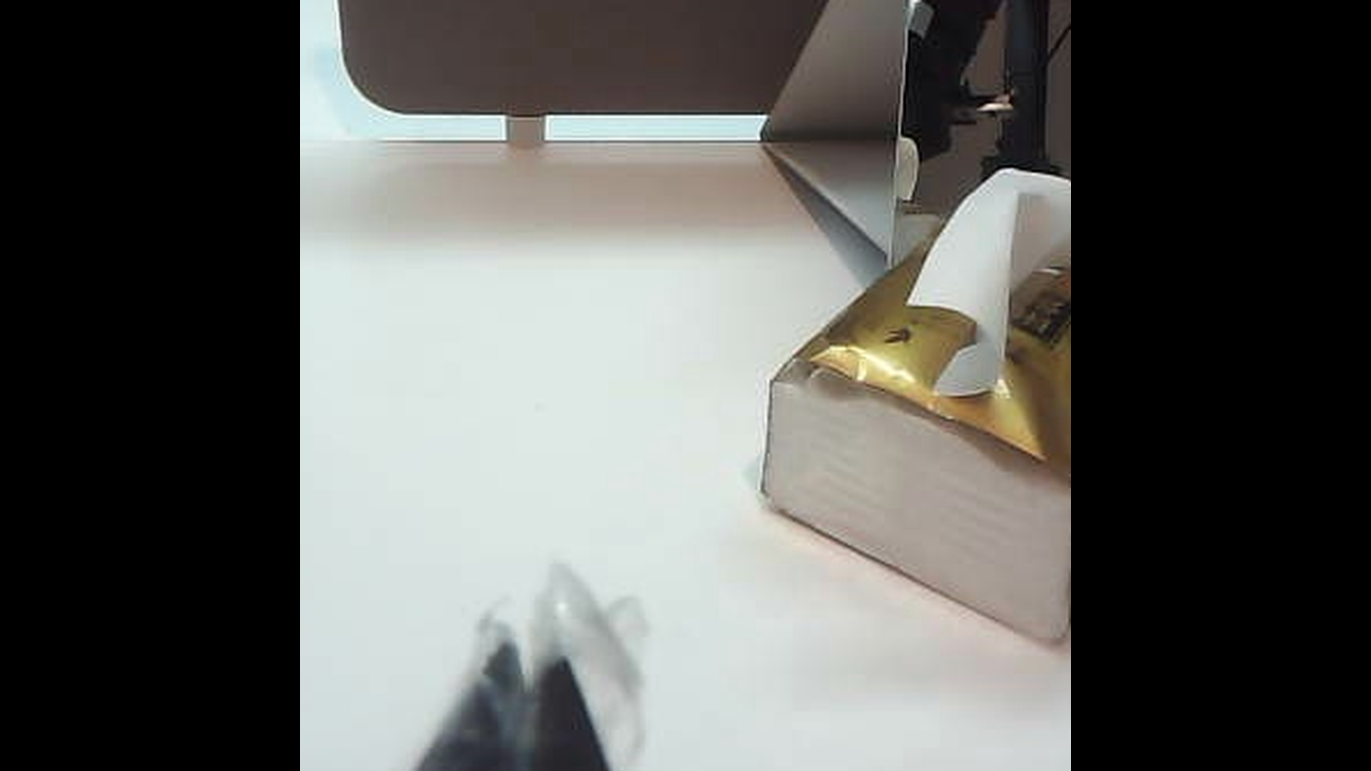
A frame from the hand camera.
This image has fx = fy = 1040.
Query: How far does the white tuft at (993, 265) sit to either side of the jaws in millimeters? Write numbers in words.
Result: One hundred thirteen millimetres right
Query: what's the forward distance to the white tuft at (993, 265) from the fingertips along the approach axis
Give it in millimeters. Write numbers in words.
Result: Two hundred one millimetres
